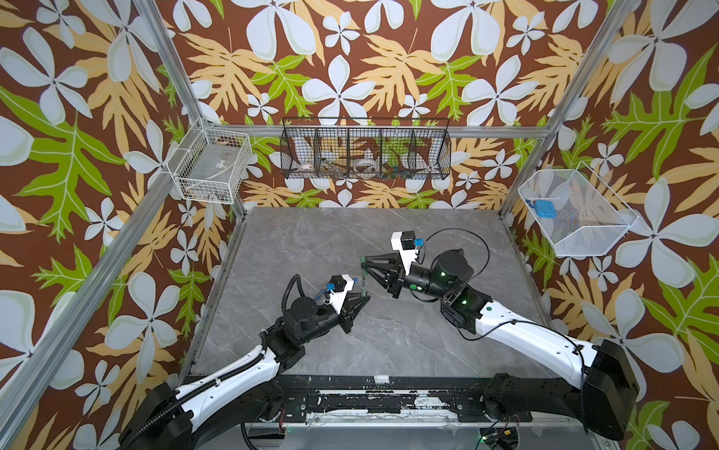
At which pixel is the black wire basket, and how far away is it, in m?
(318, 149), 0.991 m
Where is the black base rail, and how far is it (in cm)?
(310, 399), 77.0 cm
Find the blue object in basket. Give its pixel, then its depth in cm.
(544, 207), 87.3 cm
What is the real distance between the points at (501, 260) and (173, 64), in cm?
127.3
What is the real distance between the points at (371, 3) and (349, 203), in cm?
69.9
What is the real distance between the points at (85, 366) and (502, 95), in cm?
126.5
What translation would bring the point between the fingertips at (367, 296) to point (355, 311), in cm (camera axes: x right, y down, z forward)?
-3.2, 3.5, -1.9
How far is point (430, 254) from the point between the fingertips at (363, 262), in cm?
15.9
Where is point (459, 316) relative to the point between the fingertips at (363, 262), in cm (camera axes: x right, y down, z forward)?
19.4, 10.3, -8.6
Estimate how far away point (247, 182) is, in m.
1.147
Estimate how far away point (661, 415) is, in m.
0.598
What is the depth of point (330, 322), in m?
0.657
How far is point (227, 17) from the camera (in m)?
0.719
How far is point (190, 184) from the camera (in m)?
0.781
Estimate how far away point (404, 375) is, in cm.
81.6
